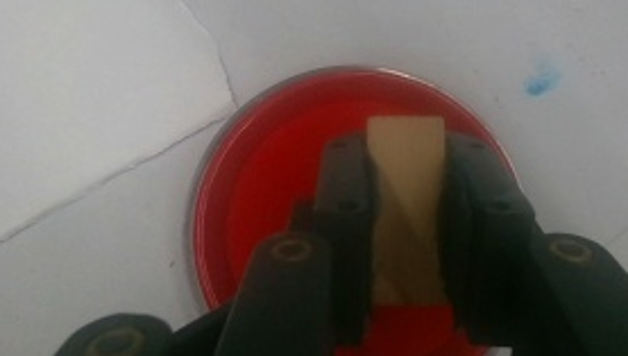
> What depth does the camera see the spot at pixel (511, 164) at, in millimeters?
130 mm
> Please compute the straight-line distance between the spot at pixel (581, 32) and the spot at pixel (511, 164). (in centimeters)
5.0 cm
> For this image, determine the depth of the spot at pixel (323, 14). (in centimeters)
14.0 cm
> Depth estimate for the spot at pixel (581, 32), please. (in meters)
0.141 m
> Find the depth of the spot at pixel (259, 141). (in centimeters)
11.6 cm
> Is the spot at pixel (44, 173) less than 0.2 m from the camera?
Yes
